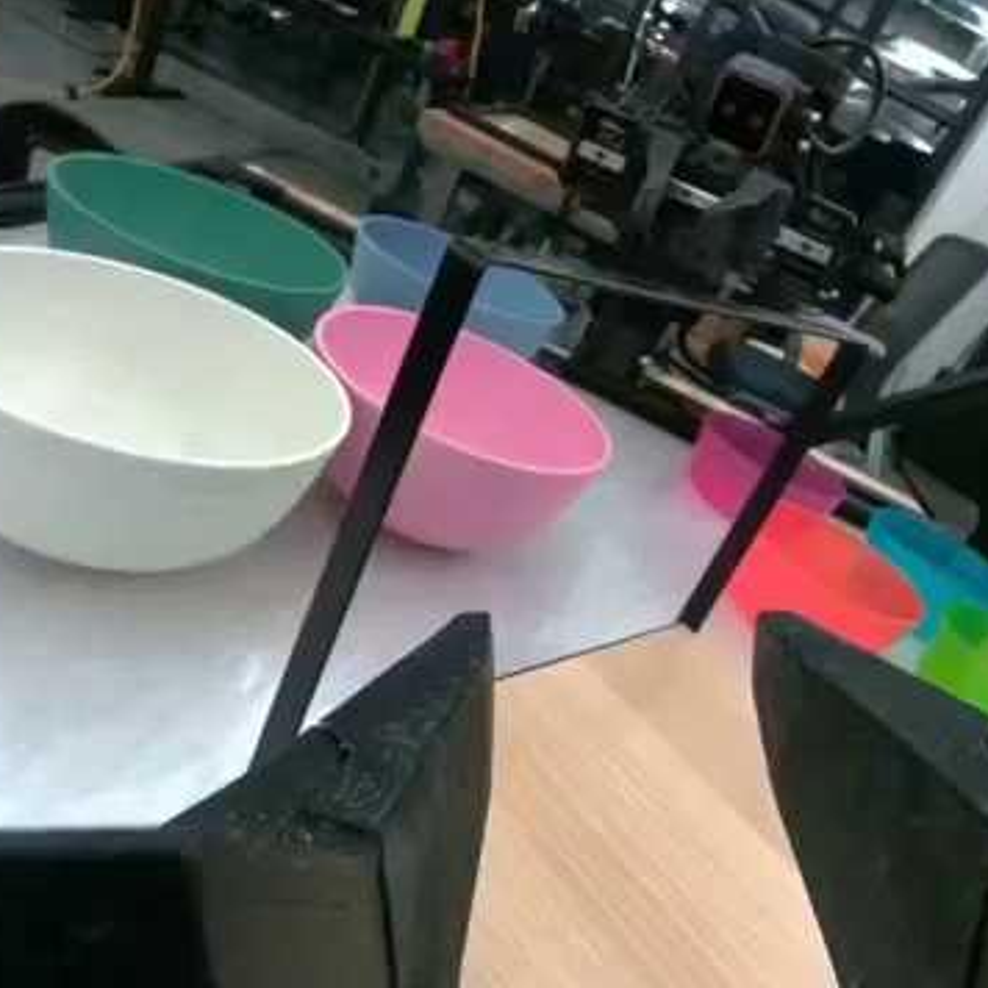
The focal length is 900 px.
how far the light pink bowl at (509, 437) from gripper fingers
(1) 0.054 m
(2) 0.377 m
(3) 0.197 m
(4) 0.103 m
2
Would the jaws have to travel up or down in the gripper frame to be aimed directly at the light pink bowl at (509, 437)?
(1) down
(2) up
1
